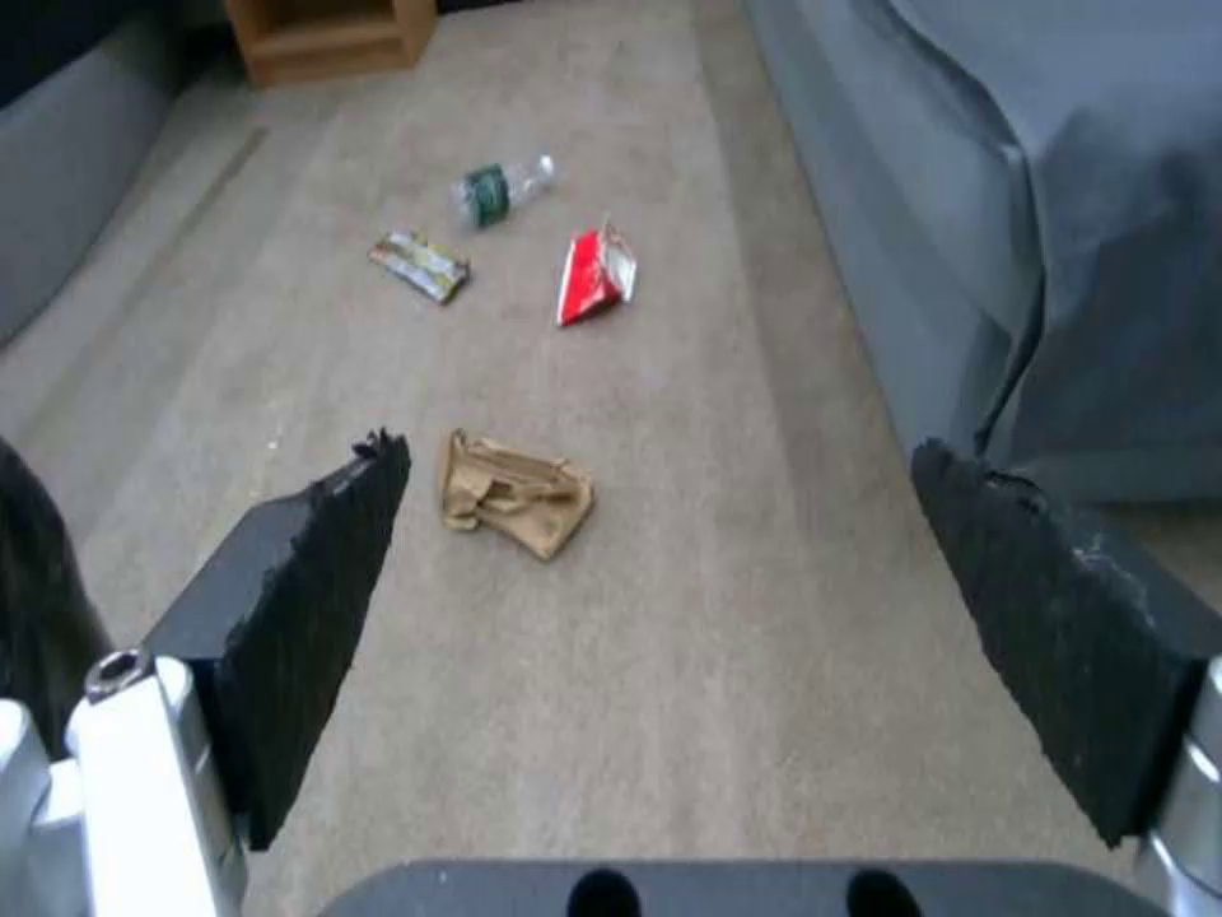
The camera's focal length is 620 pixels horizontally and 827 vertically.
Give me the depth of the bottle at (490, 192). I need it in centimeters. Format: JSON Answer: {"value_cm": 97.4}
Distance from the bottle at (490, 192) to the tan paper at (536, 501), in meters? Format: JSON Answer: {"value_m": 0.508}
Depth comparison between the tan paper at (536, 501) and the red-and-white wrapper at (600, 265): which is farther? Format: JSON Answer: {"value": "red-and-white wrapper"}
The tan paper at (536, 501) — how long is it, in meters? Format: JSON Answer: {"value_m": 0.152}
